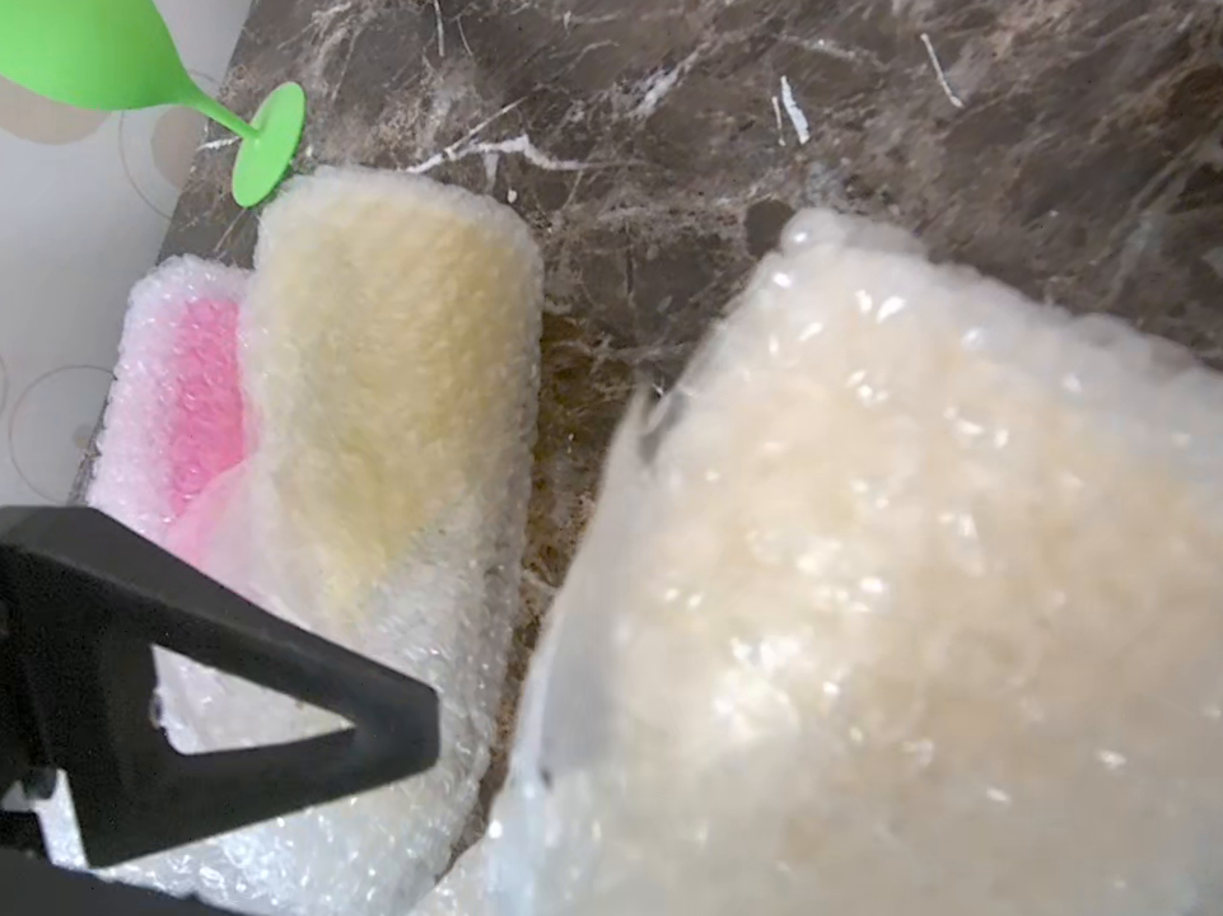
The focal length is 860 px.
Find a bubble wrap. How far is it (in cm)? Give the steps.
Position in the image: (390, 318)
Endpoints: (213, 523), (518, 590)
Span in pixels = √((518 - 213)² + (590 - 523)²) = 312 px
True span ≈ 9.7 cm
Depth = focal length × true span / span in pixels = 860 × 9.7 / 312 = 26.7 cm
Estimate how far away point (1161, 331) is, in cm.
18.1
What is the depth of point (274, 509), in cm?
25.3
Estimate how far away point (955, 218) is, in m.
0.218
